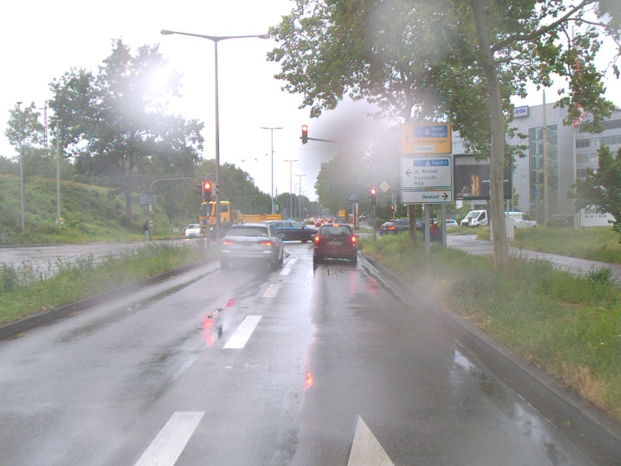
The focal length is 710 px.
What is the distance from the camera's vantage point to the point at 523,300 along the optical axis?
11266 mm

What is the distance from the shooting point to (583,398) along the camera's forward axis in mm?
5592

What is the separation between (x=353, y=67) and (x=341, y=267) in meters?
7.24

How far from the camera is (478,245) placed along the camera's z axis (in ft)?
86.6

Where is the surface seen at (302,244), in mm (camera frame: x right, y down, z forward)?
(-285, 421, 26809)

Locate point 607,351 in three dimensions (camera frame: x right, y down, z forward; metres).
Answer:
(2.62, 0.99, 6.15)

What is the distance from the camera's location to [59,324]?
10576mm

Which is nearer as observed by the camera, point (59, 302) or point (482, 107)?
point (59, 302)

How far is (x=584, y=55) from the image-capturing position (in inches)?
661

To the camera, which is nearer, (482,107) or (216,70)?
(482,107)

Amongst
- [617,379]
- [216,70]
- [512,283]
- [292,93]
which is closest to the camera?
[617,379]

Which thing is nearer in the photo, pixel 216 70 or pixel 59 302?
pixel 59 302

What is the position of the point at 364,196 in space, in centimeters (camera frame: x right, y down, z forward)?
(208, -134, 2704)

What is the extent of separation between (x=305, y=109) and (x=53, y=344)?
1706cm

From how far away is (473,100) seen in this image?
26662 millimetres

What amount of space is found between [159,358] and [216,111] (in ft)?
92.7

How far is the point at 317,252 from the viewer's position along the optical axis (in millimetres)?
26683

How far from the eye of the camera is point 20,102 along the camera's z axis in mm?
54725

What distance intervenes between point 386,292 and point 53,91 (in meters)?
65.2

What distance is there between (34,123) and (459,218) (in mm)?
51528

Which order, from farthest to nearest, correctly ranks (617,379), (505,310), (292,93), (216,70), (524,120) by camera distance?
(216,70)
(292,93)
(524,120)
(505,310)
(617,379)

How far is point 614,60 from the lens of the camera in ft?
49.6

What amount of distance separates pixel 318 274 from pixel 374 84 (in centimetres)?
715
